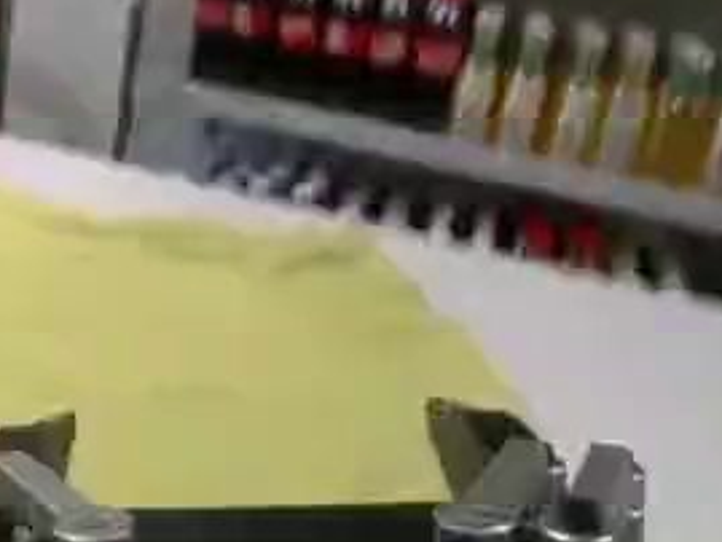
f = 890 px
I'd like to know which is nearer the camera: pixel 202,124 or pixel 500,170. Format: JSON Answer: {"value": "pixel 500,170"}
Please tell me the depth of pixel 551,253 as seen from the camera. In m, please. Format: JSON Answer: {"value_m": 1.41}
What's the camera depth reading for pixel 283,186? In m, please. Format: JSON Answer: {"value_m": 1.47}
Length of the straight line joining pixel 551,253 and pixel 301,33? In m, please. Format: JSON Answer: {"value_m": 0.51}
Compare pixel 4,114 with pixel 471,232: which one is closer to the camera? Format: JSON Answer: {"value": "pixel 471,232"}
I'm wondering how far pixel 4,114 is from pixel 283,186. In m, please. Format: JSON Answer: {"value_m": 1.04}
